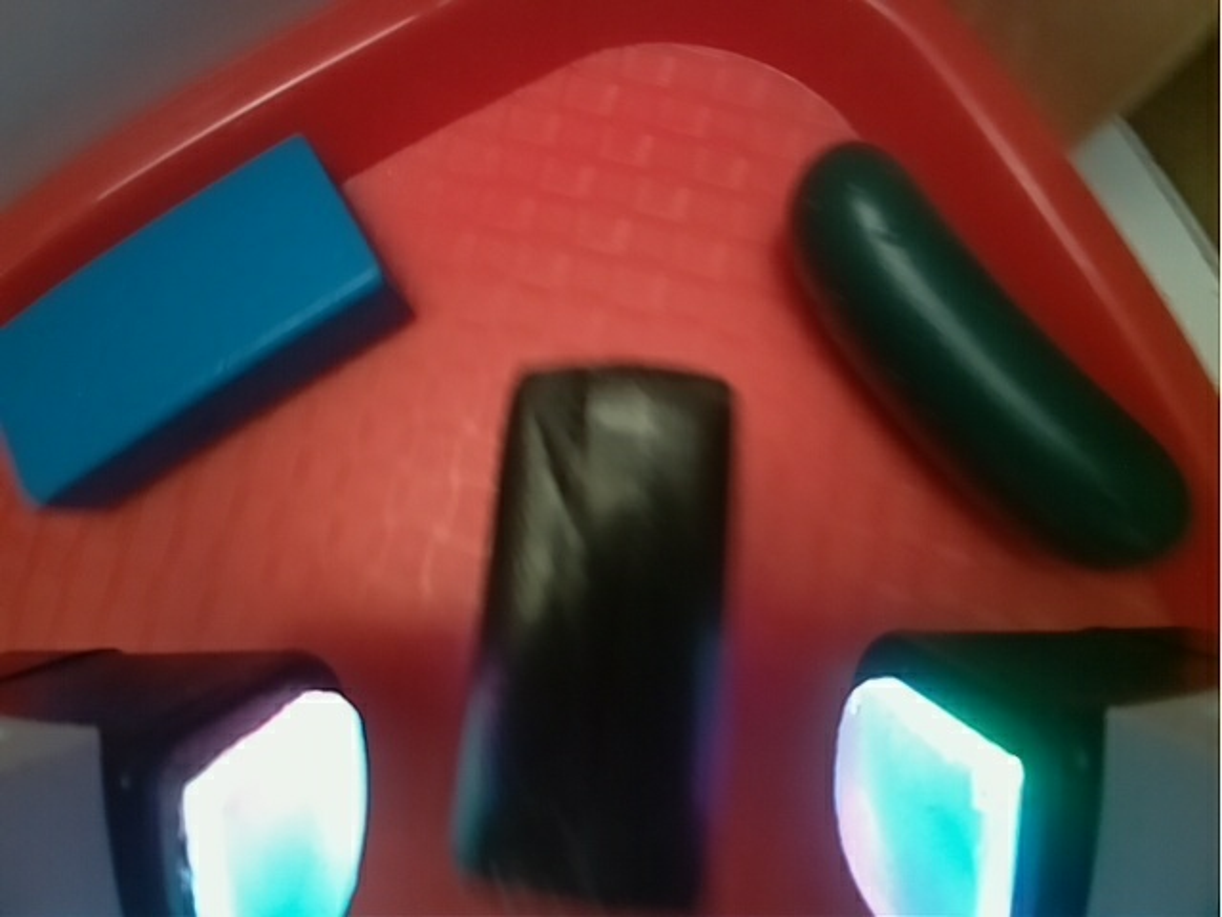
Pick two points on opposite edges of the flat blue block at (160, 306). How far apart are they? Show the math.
Physical size ≈ 3.2 cm
Opposite edges: (121, 243), (232, 421)
Size in the image = √((232 − 121)² + (421 − 243)²) = 210 px
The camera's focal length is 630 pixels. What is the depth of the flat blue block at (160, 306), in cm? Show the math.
Depth = focal length × physical size / size in the image = 630 × 3.2 / 210 = 9.6 cm
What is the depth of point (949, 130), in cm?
9.4
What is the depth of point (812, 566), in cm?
9.8
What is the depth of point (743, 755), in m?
0.095
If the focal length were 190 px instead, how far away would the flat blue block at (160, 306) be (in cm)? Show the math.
Depth = focal length × physical size / size in the image = 190 × 3.2 / 210 = 2.9 cm
